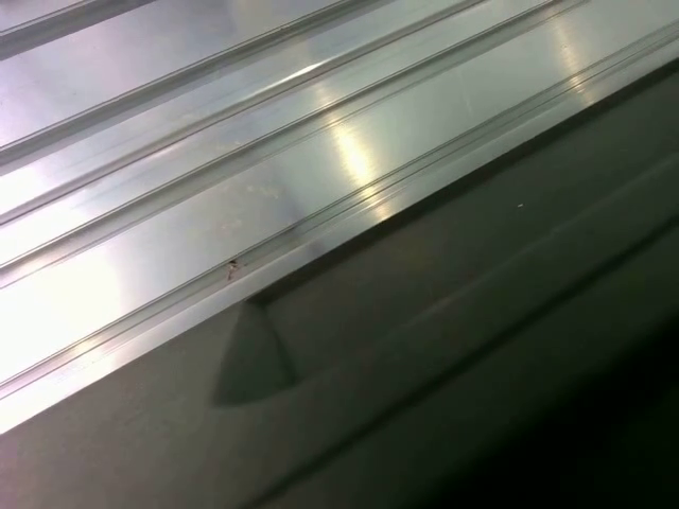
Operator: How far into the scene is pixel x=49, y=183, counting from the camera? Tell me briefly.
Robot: 16.3 centimetres, roughly.
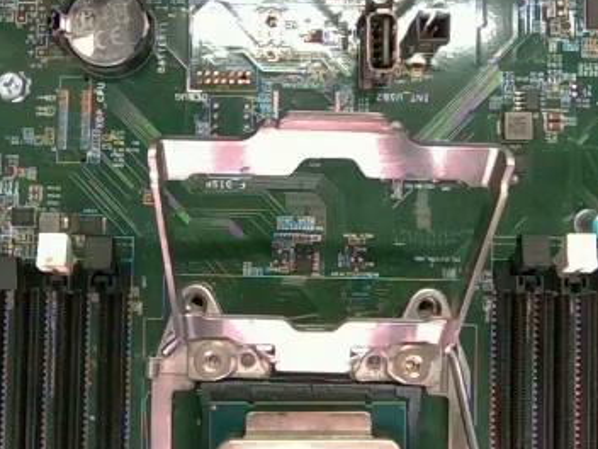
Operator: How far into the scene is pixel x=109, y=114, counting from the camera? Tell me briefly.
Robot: 16.2 centimetres, roughly.
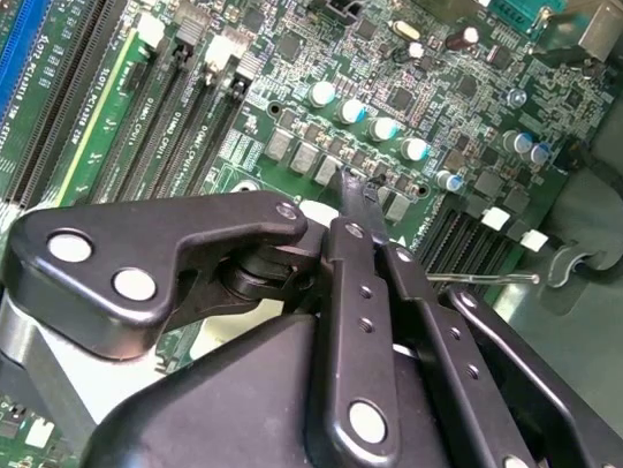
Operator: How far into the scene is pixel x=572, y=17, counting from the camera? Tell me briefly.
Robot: 16.0 centimetres, roughly.
